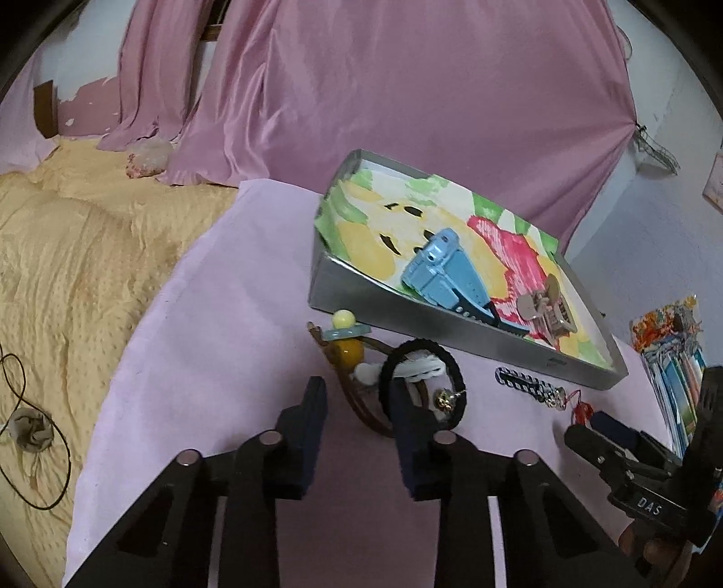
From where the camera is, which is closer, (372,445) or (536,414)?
(372,445)

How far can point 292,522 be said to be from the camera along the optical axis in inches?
3.35

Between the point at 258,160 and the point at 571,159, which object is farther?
the point at 571,159

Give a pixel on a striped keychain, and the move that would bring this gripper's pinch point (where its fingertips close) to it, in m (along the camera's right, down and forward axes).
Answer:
(524, 385), offset (0.122, 0.016, 0.042)

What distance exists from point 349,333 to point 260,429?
0.060m

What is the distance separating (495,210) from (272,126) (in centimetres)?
65.0

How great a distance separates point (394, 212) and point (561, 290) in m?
0.272

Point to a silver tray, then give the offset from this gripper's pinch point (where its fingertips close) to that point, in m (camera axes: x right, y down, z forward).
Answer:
(452,326), offset (0.053, -0.029, 0.019)

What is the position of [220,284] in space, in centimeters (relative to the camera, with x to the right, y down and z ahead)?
(-7.9, -1.8, 14.5)

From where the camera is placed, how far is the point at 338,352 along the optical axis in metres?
0.130

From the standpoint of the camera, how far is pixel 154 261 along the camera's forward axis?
428 mm

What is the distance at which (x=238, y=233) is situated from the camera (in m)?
0.178

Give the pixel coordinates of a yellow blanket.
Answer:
[68,249]

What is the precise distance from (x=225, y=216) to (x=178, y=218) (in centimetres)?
48.5

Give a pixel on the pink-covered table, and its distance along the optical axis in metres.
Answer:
(217,317), 0.132 metres

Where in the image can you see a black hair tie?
(420,385)

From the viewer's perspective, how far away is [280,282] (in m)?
0.162

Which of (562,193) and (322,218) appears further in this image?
(562,193)

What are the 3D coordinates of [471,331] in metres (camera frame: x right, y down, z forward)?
(0.066, 0.009, 0.151)

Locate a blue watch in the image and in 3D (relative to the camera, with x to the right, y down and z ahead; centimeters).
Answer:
(441, 272), at (5.1, -2.7, 16.4)

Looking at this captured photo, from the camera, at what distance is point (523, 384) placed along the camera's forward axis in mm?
172

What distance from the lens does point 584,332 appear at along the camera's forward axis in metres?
0.274

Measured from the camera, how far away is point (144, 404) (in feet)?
0.296
